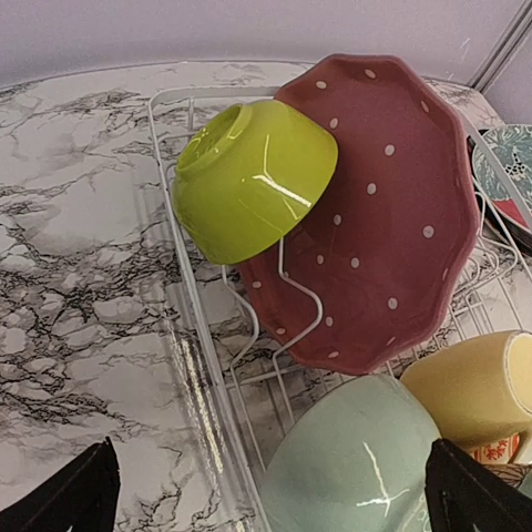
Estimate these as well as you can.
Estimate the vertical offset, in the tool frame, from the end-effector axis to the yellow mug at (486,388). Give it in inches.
down: 2.1 inches
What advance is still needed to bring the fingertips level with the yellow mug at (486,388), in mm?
82 millimetres
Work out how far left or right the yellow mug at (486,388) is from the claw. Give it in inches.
right: 5.1 inches
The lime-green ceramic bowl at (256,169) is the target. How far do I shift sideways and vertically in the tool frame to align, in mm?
left: 7 millimetres and up: 57 millimetres
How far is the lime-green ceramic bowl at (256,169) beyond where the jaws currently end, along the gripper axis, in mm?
133 millimetres
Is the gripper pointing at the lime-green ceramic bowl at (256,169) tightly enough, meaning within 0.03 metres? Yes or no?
no
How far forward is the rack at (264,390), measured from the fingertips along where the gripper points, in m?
0.149 metres
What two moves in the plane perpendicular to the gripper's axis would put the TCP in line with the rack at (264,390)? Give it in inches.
left: 0.2 inches and down: 4.2 inches
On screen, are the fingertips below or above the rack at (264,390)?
below
